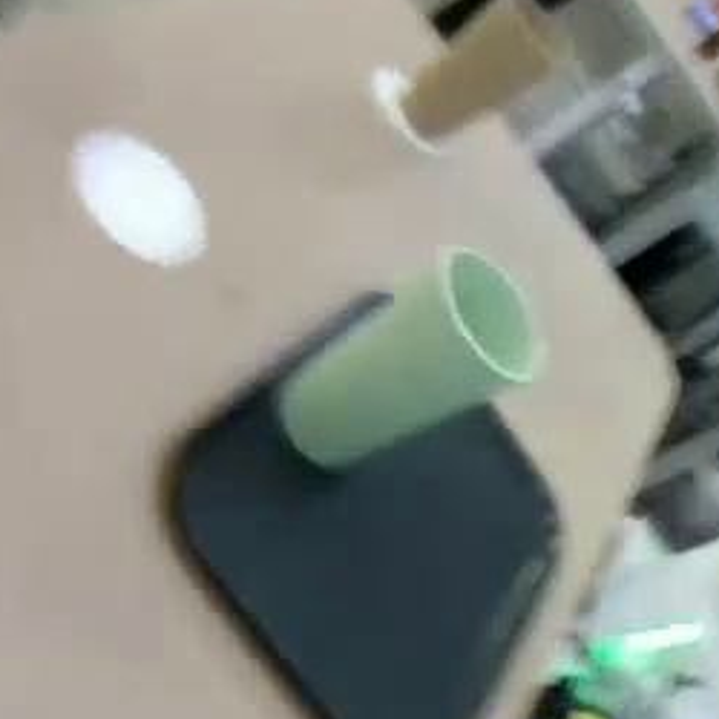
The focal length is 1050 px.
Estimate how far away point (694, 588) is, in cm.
104.9
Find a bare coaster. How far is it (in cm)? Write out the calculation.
Pixel: (136, 197)
Endpoints: (79, 138), (197, 256)
Size in the image = sqrt((197 - 79)**2 + (256 - 138)**2) = 167 px
Physical size ~ 11.2 cm
Depth = focal length * physical size / size in the image = 1050 * 11.2 / 167 = 70.4 cm
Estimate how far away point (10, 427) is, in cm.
54.1
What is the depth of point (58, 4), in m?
2.123
